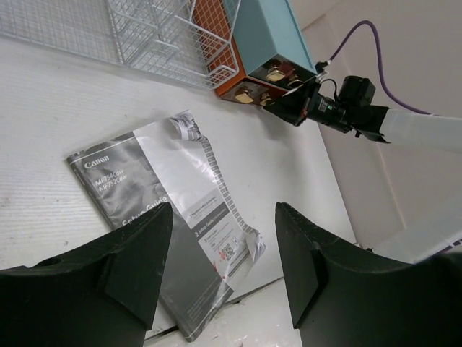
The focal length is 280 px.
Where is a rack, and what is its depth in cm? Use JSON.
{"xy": [177, 40], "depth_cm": 52.4}
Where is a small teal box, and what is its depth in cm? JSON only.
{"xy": [270, 41], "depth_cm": 47.1}
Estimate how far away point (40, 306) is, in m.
0.053
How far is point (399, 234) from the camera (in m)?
0.495
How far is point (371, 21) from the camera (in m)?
0.829
